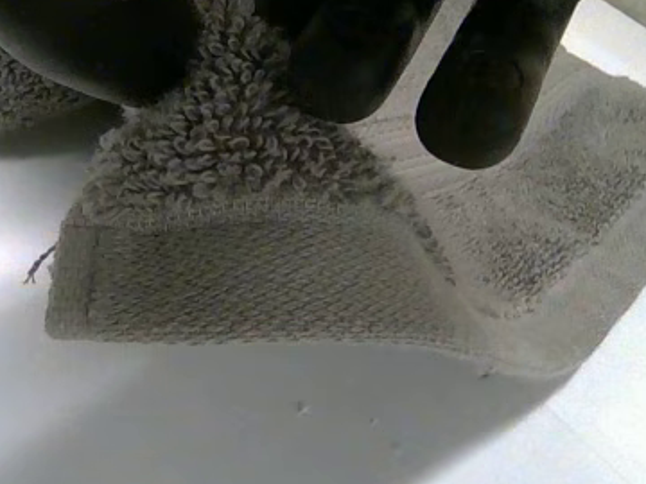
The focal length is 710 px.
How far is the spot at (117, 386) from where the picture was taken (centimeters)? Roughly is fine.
The camera is 17 cm from the spot at (117, 386).
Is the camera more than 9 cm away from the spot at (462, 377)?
yep
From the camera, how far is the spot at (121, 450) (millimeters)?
It's roughly 161 mm from the lens.
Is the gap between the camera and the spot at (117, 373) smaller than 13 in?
yep
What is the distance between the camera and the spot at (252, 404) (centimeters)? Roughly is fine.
Roughly 18 cm.
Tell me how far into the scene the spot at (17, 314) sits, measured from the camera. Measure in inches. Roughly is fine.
Looks like 7 in.
